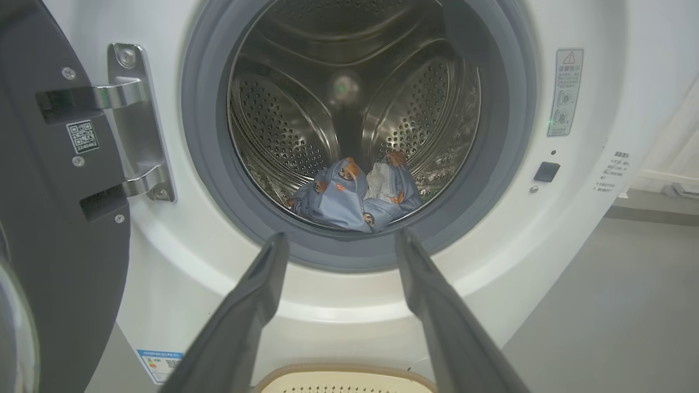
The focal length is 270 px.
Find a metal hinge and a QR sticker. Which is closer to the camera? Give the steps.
Metal hinge: pixel (138, 119), depth ≈ 20.4 cm
QR sticker: pixel (83, 136), depth ≈ 16.6 cm
Compare the depths: 16.6 < 20.4
Closer to the camera: QR sticker
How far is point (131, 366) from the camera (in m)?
0.44
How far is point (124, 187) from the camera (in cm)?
20.6
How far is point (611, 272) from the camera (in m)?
0.83
